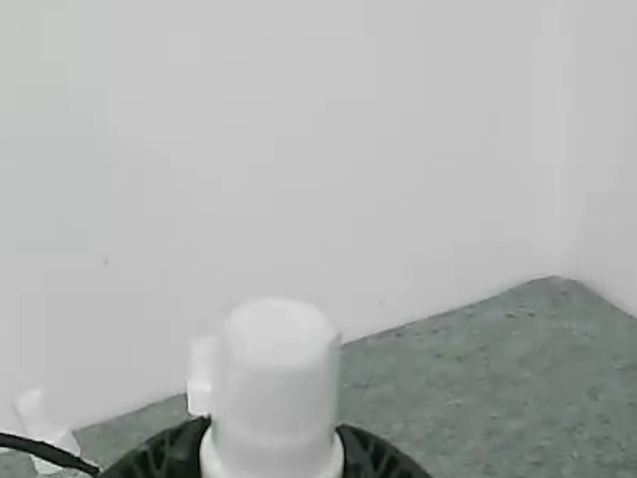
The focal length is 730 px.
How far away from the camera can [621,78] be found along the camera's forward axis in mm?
585

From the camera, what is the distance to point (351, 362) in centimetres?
58.5

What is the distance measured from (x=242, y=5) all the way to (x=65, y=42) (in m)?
0.117

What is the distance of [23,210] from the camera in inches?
18.74

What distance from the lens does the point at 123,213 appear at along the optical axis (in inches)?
19.85

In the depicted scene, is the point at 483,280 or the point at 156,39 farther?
the point at 483,280

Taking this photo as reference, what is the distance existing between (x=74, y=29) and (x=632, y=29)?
0.402m

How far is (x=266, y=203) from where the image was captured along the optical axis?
1.796ft

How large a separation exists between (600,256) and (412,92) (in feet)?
0.774

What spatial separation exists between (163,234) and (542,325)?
0.312m

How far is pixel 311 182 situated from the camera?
557mm

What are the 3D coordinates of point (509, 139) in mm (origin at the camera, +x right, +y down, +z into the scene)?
(158, -82, 617)

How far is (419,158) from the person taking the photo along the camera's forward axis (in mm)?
588

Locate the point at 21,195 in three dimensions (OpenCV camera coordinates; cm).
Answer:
(-19.4, -2.8, 47.2)

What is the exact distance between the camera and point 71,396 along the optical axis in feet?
1.758

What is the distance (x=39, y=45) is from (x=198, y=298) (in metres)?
0.208

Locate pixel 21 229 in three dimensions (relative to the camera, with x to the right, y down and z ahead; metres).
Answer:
(-0.198, -0.006, 0.480)

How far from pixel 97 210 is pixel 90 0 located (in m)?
0.133

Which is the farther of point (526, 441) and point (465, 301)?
point (465, 301)

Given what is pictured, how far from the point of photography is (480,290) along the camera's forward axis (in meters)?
0.664
